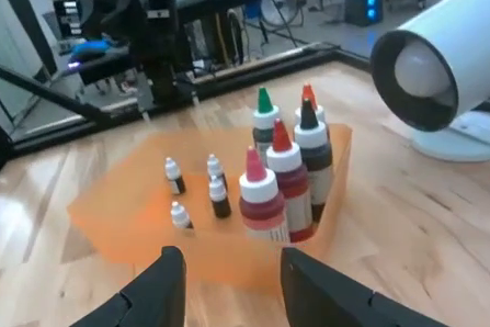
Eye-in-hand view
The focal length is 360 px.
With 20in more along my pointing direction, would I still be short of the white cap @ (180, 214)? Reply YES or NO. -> NO
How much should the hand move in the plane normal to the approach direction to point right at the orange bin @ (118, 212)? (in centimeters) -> The sideways and vertical offset from the gripper's axis to the orange bin @ (118, 212) is 10.5cm left and 10.4cm down.
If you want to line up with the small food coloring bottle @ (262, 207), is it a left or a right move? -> Right, no doubt.
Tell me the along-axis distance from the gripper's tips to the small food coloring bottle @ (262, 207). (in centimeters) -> The small food coloring bottle @ (262, 207) is 14.7cm ahead.
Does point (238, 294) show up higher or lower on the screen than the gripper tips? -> Point (238, 294) is lower in the 2D image.
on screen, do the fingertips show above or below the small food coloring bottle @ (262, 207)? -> In the picture, the fingertips are below the small food coloring bottle @ (262, 207).
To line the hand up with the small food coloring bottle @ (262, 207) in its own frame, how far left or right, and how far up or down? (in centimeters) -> In the gripper's frame, pointing the fingers straight at the small food coloring bottle @ (262, 207) calls for a shift of 3.6cm right and 4.2cm down.
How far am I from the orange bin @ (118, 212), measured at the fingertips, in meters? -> I'd put it at 0.323m.
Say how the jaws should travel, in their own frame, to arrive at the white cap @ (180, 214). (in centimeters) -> Measured from the fingertips in gripper coordinates, the white cap @ (180, 214) lies 3.0cm left, 8.1cm down and 22.6cm forward.
